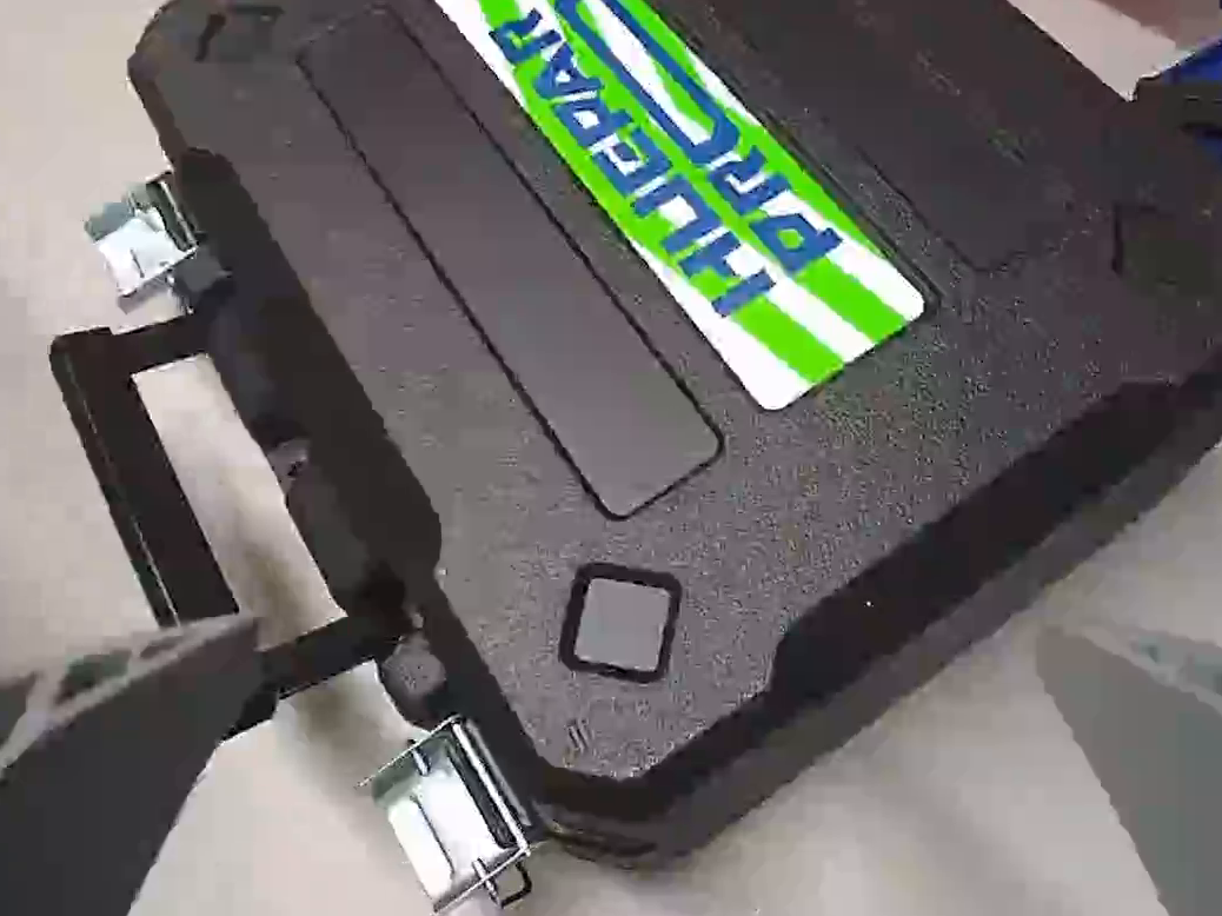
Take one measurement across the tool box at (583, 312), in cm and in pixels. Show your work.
Physical size ≈ 22.0 cm
Edge pixels: (301, 525), (1000, 0)
Size in the image = √((1000 − 301)² + (525 − 0)²) = 874 px
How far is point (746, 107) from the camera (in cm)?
27.7
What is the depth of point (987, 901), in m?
0.284
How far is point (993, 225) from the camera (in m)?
0.255
